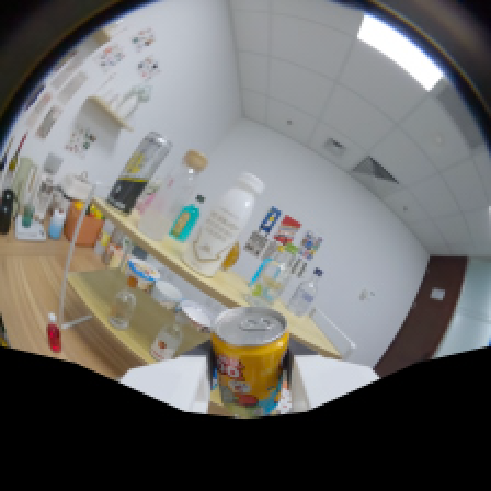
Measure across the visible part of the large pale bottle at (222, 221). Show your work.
Real size ~ 4.8 cm
Endpoints: (209, 213), (240, 233)
Apparent size = sqrt((240 - 209)**2 + (233 - 213)**2) = 37 px
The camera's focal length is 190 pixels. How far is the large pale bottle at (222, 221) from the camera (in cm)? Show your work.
Distance from the camera = focal length * real size / apparent size = 190 * 4.8 / 37 = 24.6 cm
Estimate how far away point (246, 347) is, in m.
0.09
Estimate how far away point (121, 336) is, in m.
0.24
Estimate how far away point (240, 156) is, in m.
2.09
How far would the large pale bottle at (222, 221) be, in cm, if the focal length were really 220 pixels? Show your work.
Distance from the camera = focal length * real size / apparent size = 220 * 4.8 / 37 = 28.5 cm
